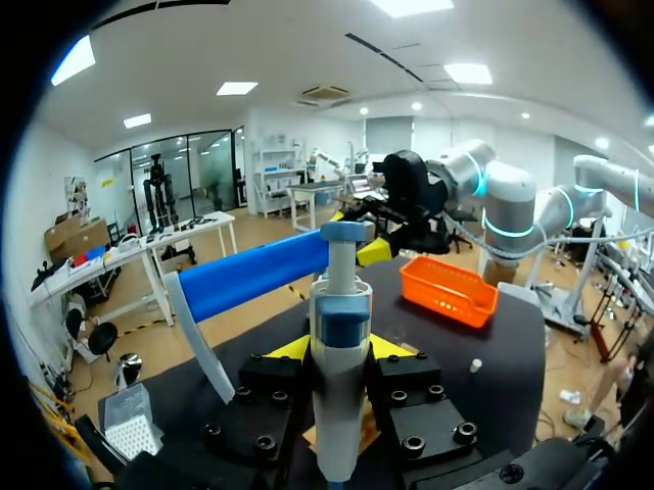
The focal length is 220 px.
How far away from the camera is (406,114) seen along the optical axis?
461.9cm

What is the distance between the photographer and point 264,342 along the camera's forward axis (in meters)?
0.467

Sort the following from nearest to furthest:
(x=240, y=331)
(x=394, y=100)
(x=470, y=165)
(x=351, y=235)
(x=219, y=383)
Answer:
(x=351, y=235) → (x=219, y=383) → (x=470, y=165) → (x=240, y=331) → (x=394, y=100)

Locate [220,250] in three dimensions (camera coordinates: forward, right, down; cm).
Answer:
(290.2, -174.7, -6.6)

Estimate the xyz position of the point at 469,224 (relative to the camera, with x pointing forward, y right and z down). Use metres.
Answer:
(3.453, 2.435, -0.572)

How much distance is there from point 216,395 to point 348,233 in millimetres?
444

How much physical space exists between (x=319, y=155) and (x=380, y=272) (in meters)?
2.381

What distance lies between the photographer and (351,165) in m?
3.181

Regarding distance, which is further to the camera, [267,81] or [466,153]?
[267,81]

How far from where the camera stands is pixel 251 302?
1.810 m

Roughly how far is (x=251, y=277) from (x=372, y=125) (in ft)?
21.813

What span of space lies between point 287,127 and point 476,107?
4.159m

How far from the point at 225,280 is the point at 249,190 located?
4.976m

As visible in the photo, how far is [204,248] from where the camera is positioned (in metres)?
2.989

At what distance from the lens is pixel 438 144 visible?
4.467 m

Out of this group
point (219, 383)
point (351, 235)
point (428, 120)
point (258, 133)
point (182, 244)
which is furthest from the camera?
point (428, 120)

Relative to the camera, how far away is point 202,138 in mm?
4125

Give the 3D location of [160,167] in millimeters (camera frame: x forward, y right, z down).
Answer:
(1932, -2279, -1127)

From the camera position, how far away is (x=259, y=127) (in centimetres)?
390.6

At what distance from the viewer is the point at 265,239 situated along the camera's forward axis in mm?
3264

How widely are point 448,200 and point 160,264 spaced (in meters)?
1.880

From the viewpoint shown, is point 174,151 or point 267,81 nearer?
point 267,81

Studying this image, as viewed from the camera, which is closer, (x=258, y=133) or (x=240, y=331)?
(x=240, y=331)
